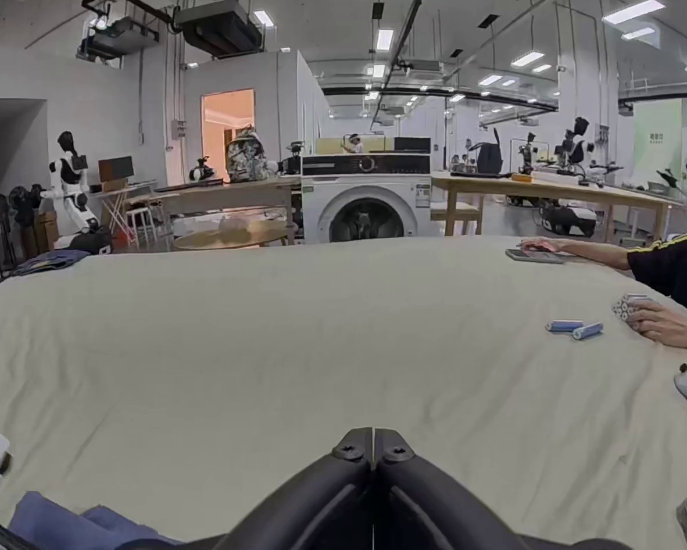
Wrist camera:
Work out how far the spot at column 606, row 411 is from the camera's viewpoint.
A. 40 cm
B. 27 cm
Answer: B.
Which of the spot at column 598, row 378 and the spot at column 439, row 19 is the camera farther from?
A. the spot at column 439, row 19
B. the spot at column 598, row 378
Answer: A.
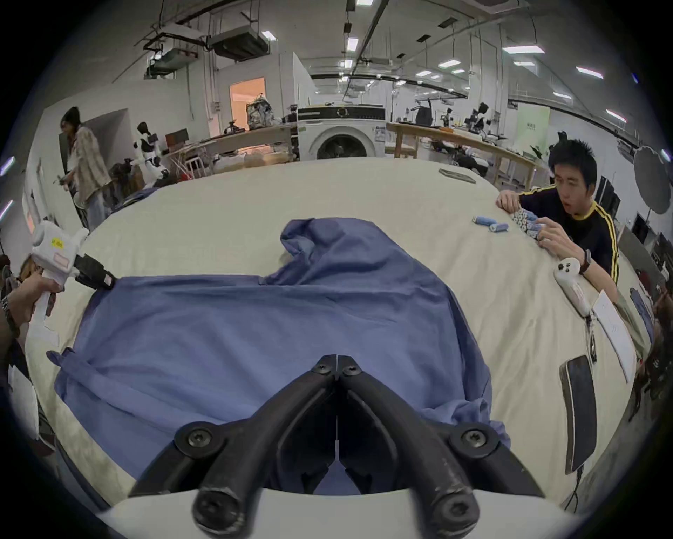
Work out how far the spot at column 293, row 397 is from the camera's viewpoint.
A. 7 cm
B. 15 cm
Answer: A.
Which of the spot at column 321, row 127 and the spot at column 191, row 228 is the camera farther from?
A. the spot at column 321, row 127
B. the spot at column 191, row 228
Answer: A.
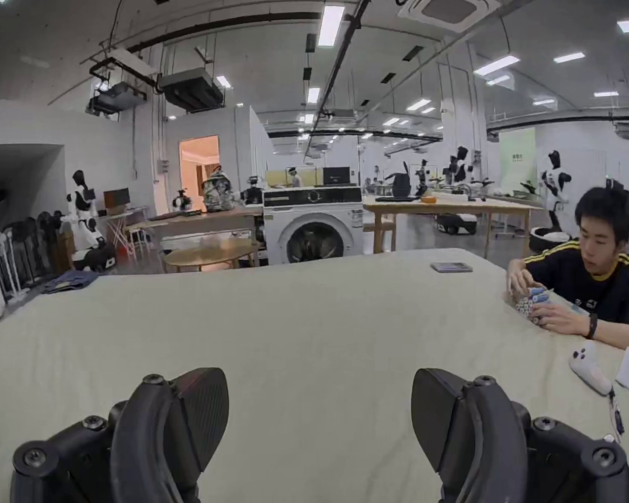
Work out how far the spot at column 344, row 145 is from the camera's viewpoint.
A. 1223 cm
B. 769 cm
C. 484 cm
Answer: B.
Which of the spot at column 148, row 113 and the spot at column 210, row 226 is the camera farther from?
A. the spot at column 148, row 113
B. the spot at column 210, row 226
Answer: A.
